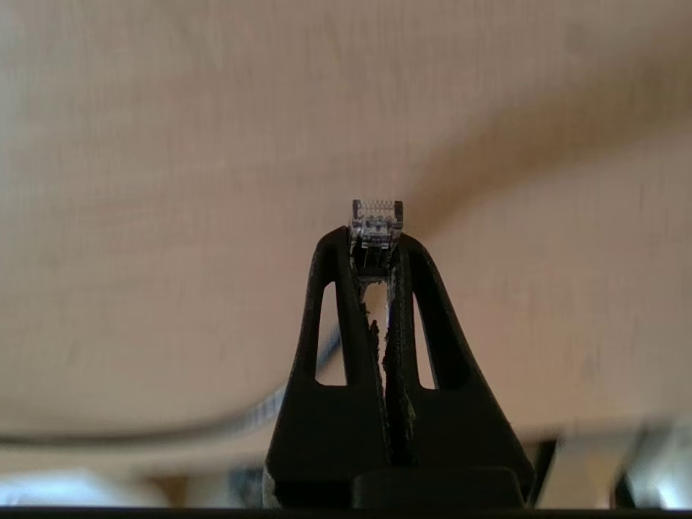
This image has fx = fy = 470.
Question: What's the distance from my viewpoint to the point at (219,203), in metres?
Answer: 0.153m.

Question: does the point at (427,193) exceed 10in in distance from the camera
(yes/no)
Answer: No.

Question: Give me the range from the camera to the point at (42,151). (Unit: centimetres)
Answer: 13.4cm.

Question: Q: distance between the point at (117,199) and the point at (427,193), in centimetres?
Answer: 10.1cm.

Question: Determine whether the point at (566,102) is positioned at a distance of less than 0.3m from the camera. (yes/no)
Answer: Yes.

